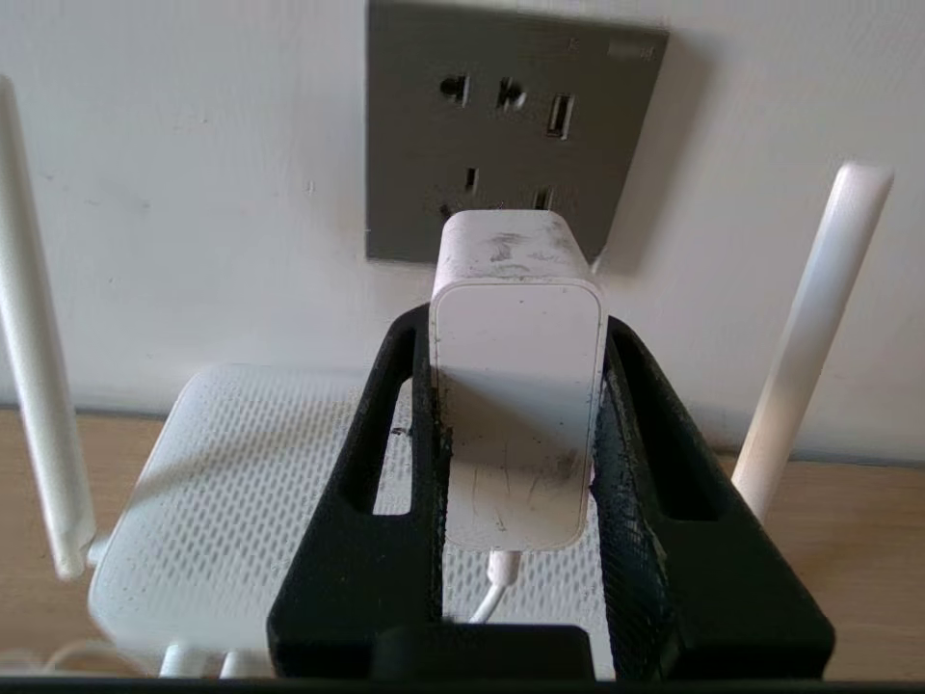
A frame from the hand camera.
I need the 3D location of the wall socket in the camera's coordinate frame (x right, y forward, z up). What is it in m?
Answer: 0.018, 0.199, 0.083
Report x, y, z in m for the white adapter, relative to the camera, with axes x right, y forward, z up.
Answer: 0.011, 0.106, 0.008
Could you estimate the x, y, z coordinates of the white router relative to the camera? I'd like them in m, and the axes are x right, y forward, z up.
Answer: -0.092, 0.222, -0.072
